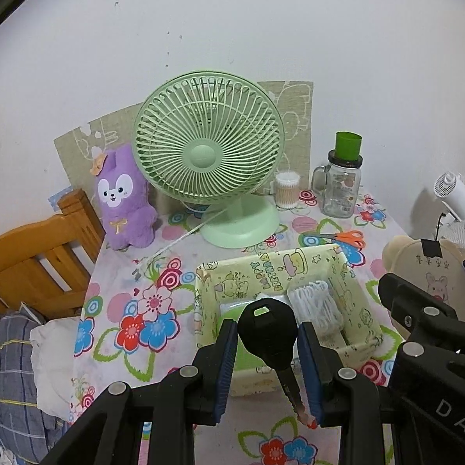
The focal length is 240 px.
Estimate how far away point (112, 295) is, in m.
0.399
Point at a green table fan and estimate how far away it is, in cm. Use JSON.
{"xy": [209, 131], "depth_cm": 25.7}
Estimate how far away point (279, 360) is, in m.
0.122
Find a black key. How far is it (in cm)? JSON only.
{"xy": [267, 325], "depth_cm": 12.2}
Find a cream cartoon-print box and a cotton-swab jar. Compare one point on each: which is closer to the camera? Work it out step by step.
Cream cartoon-print box: pixel (267, 272), depth ~ 33.2 cm
Cotton-swab jar: pixel (287, 181), depth ~ 50.2 cm
Depths: 33.2 < 50.2
Closer: cream cartoon-print box
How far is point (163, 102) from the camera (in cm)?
22.7
